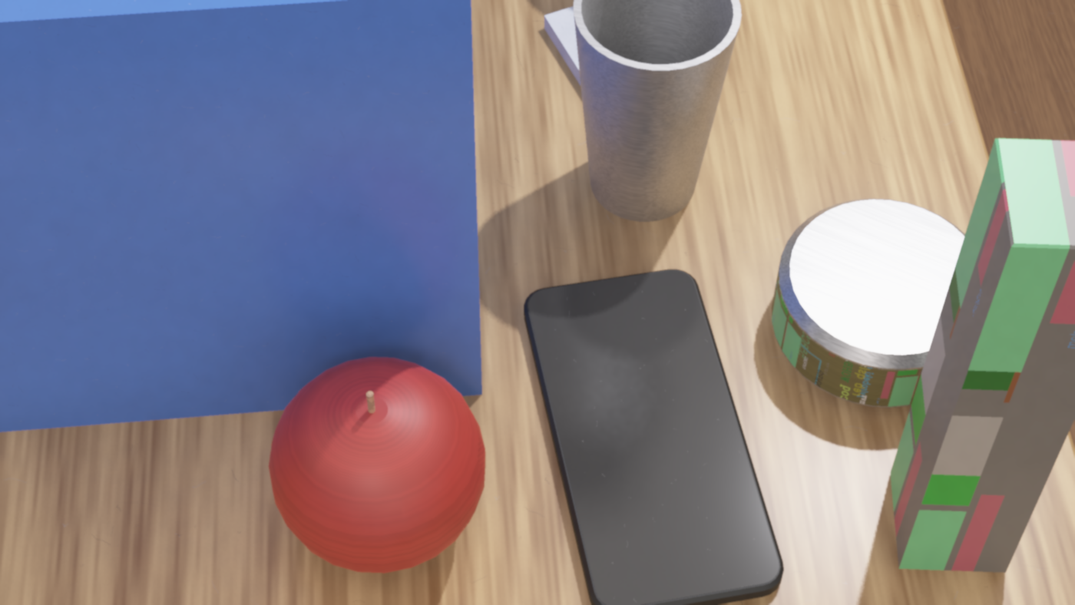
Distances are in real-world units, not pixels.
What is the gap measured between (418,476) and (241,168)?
0.122m

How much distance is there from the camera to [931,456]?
0.633 metres

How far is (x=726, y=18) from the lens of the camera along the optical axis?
0.728 metres

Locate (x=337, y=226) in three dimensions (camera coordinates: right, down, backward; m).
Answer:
(-0.070, -0.026, -0.639)

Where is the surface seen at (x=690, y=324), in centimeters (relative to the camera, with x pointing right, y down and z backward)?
(6.2, 0.9, -74.4)

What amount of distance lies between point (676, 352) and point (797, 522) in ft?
0.281

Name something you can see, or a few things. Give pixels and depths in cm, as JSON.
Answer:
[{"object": "cup", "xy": [649, 102], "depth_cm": 71.4}, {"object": "can", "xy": [864, 297], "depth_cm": 71.9}]

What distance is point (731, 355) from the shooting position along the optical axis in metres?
0.745

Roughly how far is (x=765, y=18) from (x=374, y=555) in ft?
1.148

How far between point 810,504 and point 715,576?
0.176ft

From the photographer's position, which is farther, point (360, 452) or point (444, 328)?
point (444, 328)

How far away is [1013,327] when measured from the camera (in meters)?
0.562

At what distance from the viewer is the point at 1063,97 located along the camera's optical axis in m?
1.981

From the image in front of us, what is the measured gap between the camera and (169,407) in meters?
0.718

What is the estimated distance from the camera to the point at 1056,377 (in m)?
0.582

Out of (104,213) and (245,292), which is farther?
(245,292)

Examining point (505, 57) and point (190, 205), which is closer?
point (190, 205)

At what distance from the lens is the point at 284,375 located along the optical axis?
2.325ft
